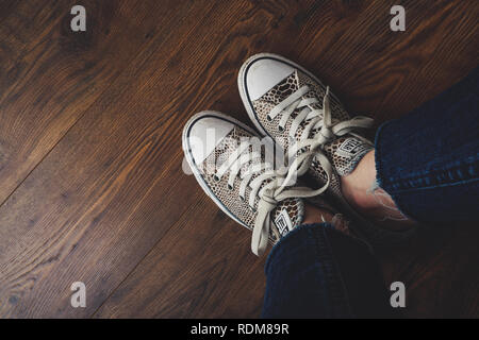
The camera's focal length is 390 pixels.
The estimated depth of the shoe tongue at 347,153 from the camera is 45.5 cm.
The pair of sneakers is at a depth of 53.7 cm.
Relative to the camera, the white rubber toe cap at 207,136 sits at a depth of 52.0 cm.
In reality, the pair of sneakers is 20.7 cm wide.
